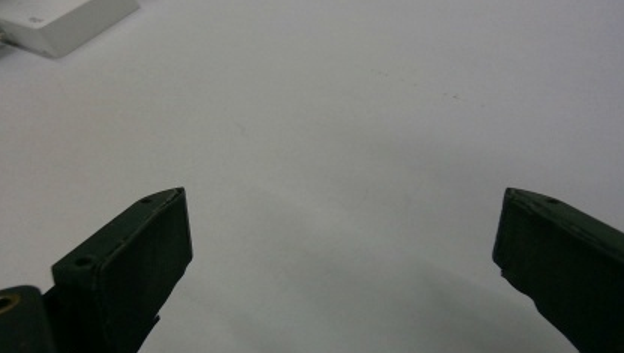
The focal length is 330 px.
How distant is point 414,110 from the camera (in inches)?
6.88

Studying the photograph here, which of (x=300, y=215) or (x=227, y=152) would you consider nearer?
(x=300, y=215)

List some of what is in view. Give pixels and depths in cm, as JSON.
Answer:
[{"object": "power strip", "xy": [62, 20], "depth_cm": 24.2}]

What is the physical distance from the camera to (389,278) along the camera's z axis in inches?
4.79

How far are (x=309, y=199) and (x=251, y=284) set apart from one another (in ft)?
0.145

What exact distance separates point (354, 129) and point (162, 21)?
20.5cm

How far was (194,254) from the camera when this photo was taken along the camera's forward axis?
5.37 inches

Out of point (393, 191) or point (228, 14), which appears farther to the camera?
point (228, 14)

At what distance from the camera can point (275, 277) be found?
127 mm

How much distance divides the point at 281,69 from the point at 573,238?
0.592 ft

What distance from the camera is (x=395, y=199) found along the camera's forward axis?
0.143 m

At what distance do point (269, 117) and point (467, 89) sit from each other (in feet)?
0.364

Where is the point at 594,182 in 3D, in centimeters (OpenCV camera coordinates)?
(12.0, 0.2, 13.7)

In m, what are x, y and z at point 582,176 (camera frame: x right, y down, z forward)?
(0.116, 0.000, 0.139)

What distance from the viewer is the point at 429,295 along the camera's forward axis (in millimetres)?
117

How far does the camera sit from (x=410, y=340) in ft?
0.356

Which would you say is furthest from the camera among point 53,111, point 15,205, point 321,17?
point 321,17

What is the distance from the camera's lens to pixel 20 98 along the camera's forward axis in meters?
0.223
